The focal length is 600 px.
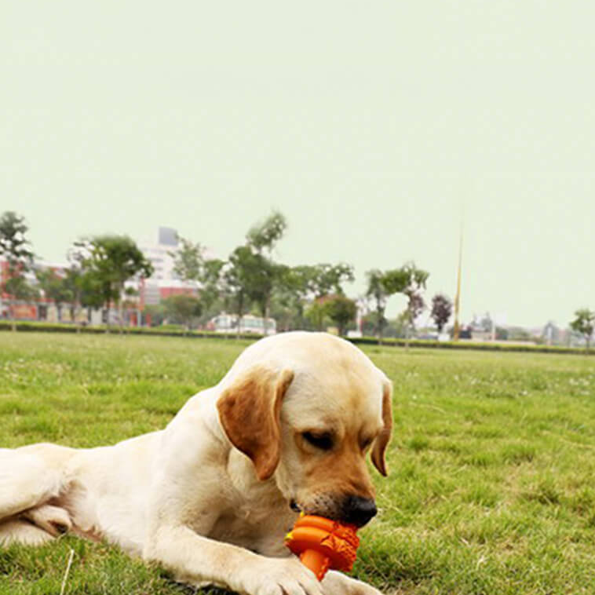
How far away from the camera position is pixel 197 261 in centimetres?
7726

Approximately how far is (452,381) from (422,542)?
9962mm

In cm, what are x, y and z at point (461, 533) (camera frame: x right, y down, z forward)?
(99, 142, 352)

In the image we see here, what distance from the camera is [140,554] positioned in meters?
2.95

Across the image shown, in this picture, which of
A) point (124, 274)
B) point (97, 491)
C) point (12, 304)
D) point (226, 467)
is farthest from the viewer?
point (12, 304)

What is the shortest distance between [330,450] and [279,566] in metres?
0.48

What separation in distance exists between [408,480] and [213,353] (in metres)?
17.5

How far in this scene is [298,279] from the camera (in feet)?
197

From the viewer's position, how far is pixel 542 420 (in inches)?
308

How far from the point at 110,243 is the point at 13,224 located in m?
7.42

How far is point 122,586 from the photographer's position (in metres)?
2.50

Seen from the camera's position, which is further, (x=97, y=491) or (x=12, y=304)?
(x=12, y=304)

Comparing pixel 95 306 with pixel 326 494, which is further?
pixel 95 306

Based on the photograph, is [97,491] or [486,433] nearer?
[97,491]

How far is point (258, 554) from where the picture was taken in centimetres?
261

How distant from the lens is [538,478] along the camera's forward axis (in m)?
4.85

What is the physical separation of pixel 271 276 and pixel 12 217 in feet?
71.3

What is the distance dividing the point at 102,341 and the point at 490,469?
29.0 m

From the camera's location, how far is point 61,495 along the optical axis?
136 inches

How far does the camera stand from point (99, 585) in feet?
8.21

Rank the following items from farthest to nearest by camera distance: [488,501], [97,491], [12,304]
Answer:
[12,304]
[488,501]
[97,491]

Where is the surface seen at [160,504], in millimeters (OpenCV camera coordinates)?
(-627, 950, 2741)

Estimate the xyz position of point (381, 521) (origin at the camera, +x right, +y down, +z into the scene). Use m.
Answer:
(0.54, 1.44, 3.77)
